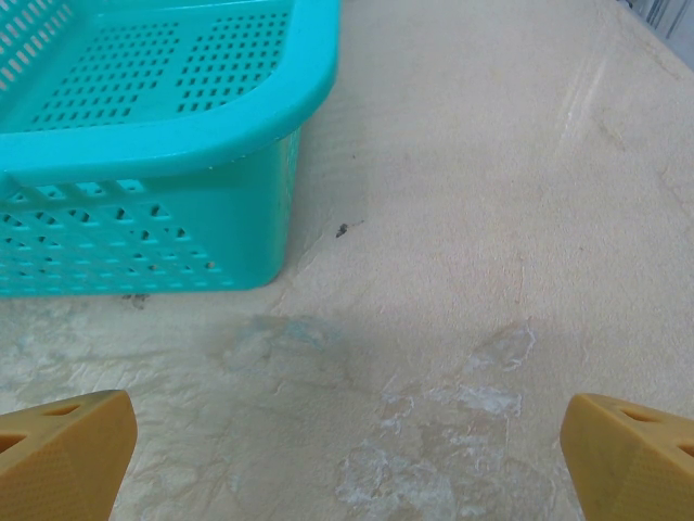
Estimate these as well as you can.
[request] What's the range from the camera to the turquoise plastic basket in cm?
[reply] 8.1
